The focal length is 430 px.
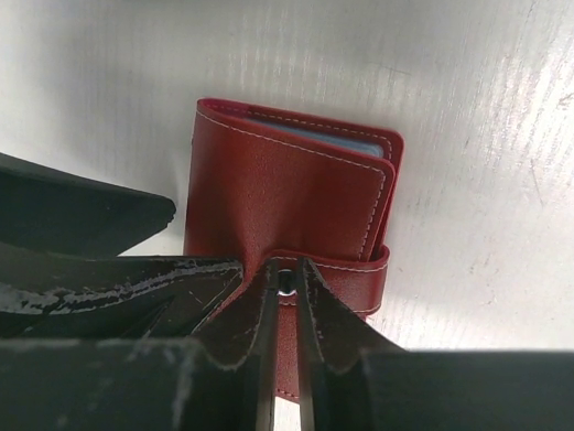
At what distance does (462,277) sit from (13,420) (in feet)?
0.507

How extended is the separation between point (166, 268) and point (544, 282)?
12.9cm

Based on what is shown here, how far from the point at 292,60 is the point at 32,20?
11.5cm

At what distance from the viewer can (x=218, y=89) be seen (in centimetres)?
16.7

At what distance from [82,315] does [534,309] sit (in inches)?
5.85

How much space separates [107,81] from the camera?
0.180m

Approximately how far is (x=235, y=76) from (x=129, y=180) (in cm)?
6.8

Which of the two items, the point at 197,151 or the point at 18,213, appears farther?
the point at 197,151

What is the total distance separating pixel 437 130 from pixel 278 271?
72mm

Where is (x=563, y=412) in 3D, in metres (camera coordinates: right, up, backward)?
(0.020, -0.014, -0.031)

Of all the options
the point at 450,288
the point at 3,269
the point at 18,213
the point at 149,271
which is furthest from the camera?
the point at 450,288

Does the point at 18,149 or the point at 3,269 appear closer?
the point at 3,269

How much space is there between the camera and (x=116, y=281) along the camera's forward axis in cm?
10.2

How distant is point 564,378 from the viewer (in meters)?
0.033

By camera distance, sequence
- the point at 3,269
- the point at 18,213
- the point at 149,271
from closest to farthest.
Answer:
the point at 3,269 → the point at 149,271 → the point at 18,213

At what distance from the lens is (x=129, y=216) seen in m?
0.171

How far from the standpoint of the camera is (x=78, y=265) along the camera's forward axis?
0.096 metres

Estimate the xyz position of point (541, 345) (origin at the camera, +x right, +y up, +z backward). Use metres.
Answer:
(0.095, -0.048, -0.159)

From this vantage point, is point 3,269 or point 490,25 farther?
point 490,25

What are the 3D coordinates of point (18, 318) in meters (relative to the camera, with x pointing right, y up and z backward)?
(-0.048, -0.018, -0.078)

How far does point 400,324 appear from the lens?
0.173m

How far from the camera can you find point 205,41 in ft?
0.533

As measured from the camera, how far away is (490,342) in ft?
0.540
